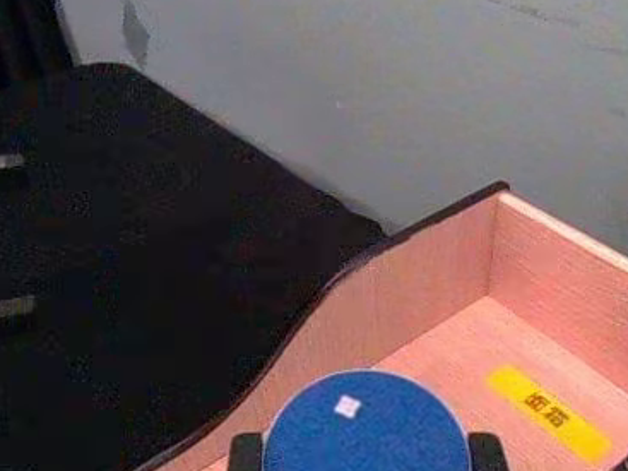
For the log: distance between point (522, 237) and the blue lid at pixel (368, 470)? Tell me briefly.
It comes to 5.6 inches.
What's the depth of the blue lid at pixel (368, 470) in this frame? Tell me briefly.
5.9 inches from the camera.
Is it more than 5 inches from the camera to point (541, 232)?
Yes
Which is the far one, point (137, 411) or point (207, 108)? Tell me briefly.
Point (207, 108), I'd say.
Where along the depth axis is point (230, 327), counting from the camera? Tell me briefly.
Somewhere near 16.4 inches.
Compute the depth of point (213, 31) in camera coordinates. Tell me briefly.
About 22.6 inches from the camera.
Please determine how far apart point (230, 327) and point (137, 411) are. Tell me briefly.
Close to 3.0 inches.
